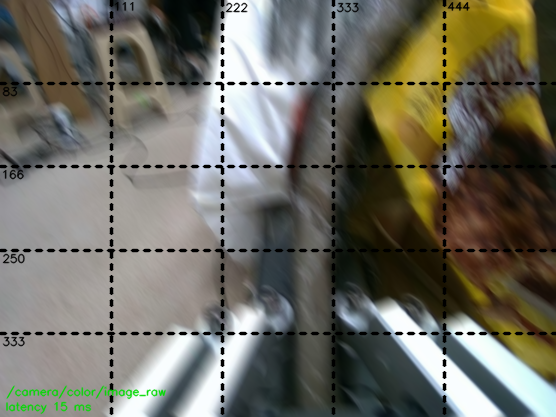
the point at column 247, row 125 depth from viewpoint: 16 inches
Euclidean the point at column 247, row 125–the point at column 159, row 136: 42 inches
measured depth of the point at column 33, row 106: 64 inches
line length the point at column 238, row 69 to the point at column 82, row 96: 63 inches
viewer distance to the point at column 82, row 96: 62 inches
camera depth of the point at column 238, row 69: 16 inches
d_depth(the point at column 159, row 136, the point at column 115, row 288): 26 inches
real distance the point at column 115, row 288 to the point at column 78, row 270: 6 inches
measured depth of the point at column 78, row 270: 29 inches
